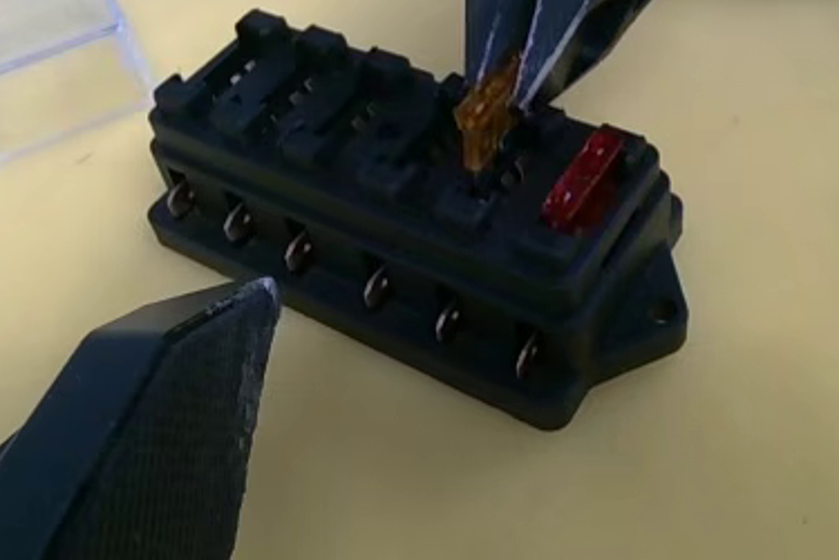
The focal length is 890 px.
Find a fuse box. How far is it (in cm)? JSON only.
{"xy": [415, 211], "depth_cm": 14.0}
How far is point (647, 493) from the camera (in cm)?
13.6
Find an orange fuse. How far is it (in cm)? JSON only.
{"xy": [486, 117], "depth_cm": 13.0}
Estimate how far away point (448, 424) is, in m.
0.148
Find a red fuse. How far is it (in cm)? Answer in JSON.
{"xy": [582, 171], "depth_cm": 13.4}
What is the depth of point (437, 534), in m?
0.134
